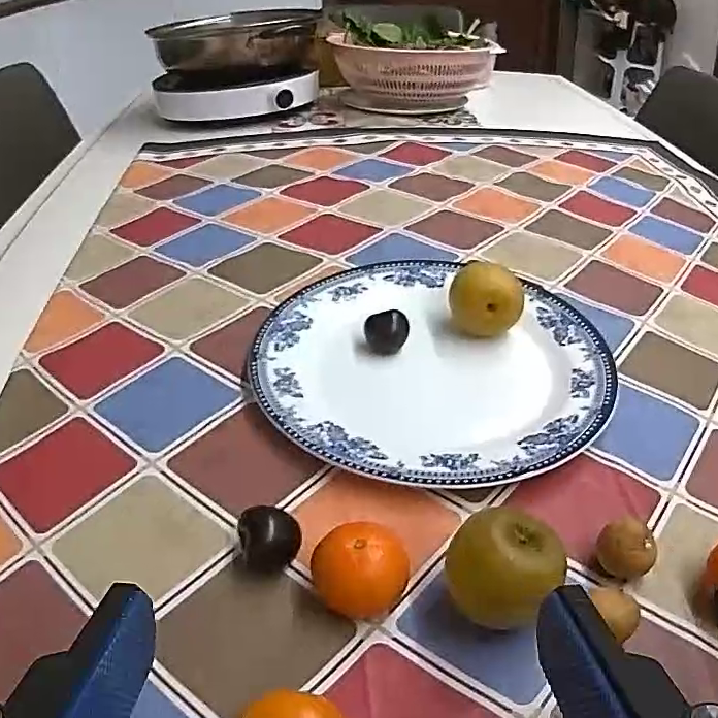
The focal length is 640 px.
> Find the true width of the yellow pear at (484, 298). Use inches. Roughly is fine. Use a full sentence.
The true width of the yellow pear at (484, 298) is 2 in.
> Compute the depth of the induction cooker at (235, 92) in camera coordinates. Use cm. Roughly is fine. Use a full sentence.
In camera coordinates, the induction cooker at (235, 92) has a depth of 75 cm.
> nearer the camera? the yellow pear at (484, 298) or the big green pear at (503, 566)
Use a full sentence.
Of the two, the yellow pear at (484, 298) and the big green pear at (503, 566), the one nearest the camera is the big green pear.
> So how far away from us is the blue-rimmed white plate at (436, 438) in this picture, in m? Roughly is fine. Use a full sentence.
The depth of the blue-rimmed white plate at (436, 438) is 0.33 m.
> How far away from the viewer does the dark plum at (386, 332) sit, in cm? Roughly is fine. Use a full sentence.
From the lens, the dark plum at (386, 332) is about 38 cm away.
